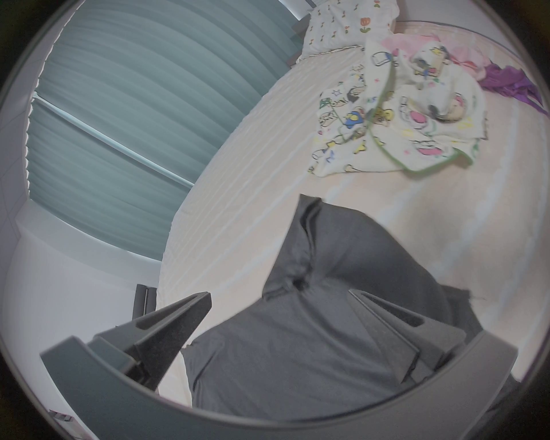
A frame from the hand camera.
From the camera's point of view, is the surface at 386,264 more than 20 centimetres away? no
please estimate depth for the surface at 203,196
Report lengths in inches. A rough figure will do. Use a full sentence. The camera sees the surface at 203,196 at a depth of 27 inches.
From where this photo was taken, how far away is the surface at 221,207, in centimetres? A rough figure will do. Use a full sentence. From the viewpoint of this photo, the surface at 221,207 is 47 centimetres away.
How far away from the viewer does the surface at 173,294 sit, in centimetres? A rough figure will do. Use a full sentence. Looking through the camera, the surface at 173,294 is about 53 centimetres away.
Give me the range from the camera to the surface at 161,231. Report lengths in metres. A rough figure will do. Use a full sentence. Relative to the camera, the surface at 161,231 sits at a depth of 1.61 metres.
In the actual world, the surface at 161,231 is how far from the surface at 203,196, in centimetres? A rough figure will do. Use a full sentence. Measured point to point, the surface at 161,231 and the surface at 203,196 are 146 centimetres apart.
